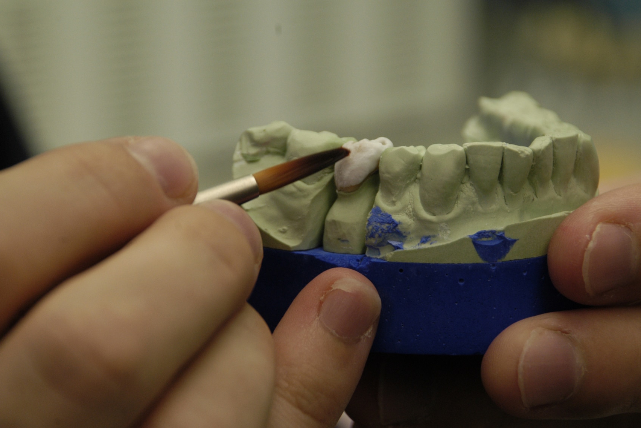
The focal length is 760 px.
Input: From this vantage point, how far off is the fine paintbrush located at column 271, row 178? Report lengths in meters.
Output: 0.118 meters
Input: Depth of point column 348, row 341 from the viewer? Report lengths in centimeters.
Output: 11.2 centimeters
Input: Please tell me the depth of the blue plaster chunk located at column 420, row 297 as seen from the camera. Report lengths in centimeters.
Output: 12.2 centimeters
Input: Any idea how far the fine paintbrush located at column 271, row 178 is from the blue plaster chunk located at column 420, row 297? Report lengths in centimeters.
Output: 3.1 centimeters
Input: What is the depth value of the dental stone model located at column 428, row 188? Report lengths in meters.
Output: 0.126 meters
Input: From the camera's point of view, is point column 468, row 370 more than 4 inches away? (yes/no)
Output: Yes
